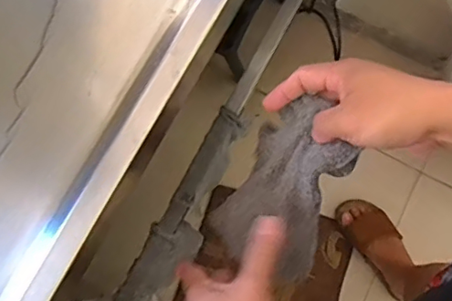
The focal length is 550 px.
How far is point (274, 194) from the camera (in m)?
0.452
